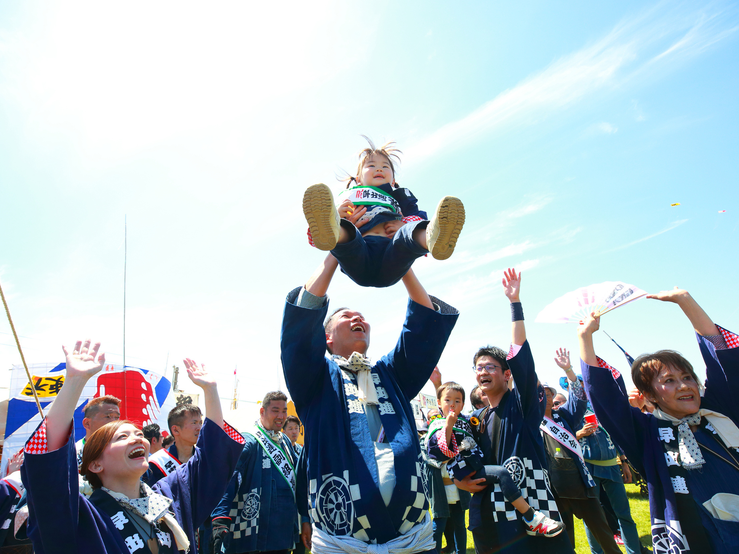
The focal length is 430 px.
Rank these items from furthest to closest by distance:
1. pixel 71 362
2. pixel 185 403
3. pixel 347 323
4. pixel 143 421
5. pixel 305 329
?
pixel 143 421 > pixel 185 403 > pixel 347 323 > pixel 305 329 > pixel 71 362

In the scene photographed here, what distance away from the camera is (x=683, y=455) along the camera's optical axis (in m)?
2.42

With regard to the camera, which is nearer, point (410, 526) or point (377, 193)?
point (410, 526)

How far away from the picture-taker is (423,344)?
2.59 meters

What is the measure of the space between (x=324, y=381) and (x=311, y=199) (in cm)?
102

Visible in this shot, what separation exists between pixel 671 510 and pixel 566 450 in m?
2.43

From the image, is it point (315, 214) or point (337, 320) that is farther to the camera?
point (337, 320)

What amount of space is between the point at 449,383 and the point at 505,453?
1.12 meters

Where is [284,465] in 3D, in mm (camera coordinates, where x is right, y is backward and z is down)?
(-860, -4395, 1910)

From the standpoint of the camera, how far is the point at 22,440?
7.89 meters

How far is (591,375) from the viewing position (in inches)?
105

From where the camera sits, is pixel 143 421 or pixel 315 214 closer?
pixel 315 214

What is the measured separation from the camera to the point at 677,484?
2.41 metres

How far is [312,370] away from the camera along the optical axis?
2.38 metres

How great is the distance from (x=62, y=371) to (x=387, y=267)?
9.45 meters

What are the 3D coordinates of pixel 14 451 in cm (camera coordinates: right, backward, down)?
(-613, -743, 301)

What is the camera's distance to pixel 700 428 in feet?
8.26

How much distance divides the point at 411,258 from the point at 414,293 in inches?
10.1

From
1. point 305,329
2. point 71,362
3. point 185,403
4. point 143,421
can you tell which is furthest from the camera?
point 143,421

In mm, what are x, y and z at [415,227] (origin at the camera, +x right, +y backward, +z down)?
(267, -2504, -288)

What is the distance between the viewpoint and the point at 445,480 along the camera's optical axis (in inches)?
234

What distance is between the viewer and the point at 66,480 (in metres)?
1.83

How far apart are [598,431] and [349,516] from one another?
5.58 metres
